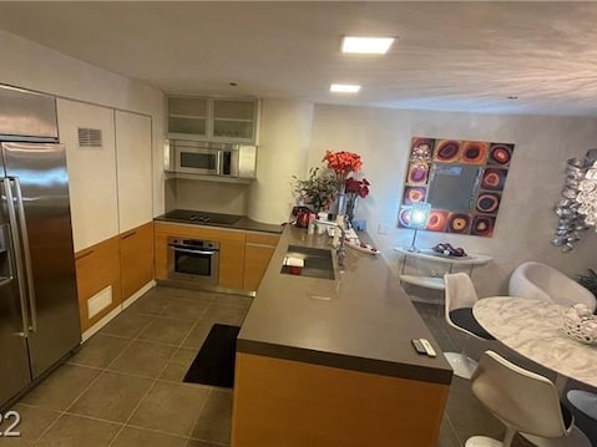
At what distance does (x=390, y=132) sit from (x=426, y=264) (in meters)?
1.70

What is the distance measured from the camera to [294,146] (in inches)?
155

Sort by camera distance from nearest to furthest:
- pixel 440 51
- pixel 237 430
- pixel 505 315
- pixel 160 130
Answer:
1. pixel 237 430
2. pixel 440 51
3. pixel 505 315
4. pixel 160 130

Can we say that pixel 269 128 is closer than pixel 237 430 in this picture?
No

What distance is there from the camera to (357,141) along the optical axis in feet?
13.2

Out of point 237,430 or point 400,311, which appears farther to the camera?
point 400,311

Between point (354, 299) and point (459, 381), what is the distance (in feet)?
5.53

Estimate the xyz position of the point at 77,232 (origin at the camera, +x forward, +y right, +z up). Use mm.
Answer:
(2550, -1809, -71)

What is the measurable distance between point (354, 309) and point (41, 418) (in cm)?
211

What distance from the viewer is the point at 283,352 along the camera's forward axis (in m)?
1.38

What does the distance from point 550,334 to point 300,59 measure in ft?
7.82

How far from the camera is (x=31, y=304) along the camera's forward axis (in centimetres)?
204

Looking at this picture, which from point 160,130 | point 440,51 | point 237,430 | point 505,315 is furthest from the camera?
point 160,130

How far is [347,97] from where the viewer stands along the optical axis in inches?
135

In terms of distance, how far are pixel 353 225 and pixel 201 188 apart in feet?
6.75

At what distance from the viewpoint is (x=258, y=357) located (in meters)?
1.39

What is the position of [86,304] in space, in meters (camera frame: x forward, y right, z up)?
(2.77, -1.88, -0.72)

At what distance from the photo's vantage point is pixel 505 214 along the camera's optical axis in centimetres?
412

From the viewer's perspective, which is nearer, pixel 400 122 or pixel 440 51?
pixel 440 51

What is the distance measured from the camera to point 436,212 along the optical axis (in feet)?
13.6

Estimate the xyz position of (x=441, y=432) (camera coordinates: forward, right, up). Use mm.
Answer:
(2345, 958, -1421)

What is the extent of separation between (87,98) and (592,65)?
3.28 meters

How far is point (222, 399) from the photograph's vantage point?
2.36 metres
